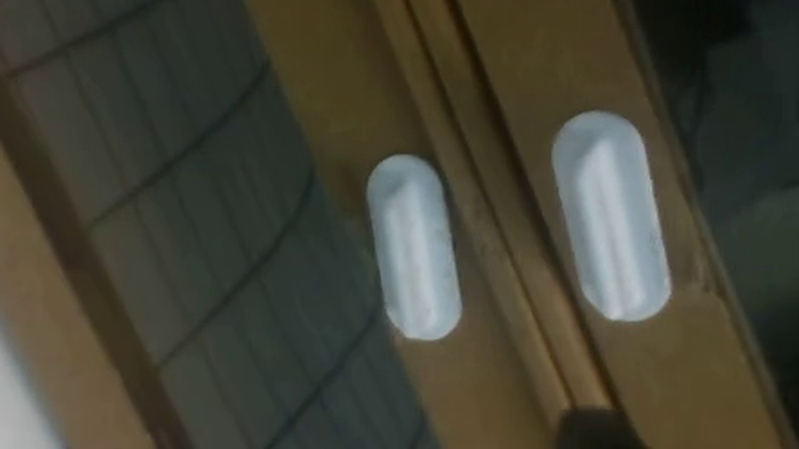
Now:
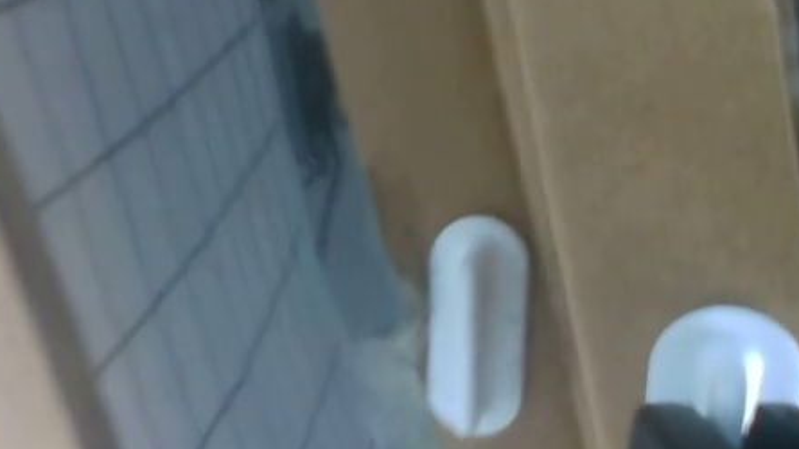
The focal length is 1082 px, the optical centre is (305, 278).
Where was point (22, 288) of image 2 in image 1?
[68, 274]
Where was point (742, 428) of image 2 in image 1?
moved
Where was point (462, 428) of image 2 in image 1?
[415, 345]
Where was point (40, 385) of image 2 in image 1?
[93, 353]
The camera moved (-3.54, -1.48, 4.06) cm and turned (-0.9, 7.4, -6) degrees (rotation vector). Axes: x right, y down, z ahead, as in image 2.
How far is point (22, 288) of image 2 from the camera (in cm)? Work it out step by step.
Same point in image 1: (68, 274)
Lens distortion: small
Without the rotation = (68, 274) rotated by (0.9, -7.4, 6) degrees = (-81, 223)
Disparity in x = -81 - 22 = -103 px
Pixels from centre = -81 - 305 = -386 px
Depth = (focal length × move right - pixels from centre × move ahead) / disparity = (1082 × (-3.54) - (-386) × 4.06) / (-103) = (-3830.28 - (-1567.16)) / (-103) = -2263.12 / (-103) = 22.0 cm
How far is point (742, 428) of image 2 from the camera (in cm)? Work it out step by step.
Same point in image 1: it moved, so can't triangulate
Depth by eye ≈ 11.0 cm
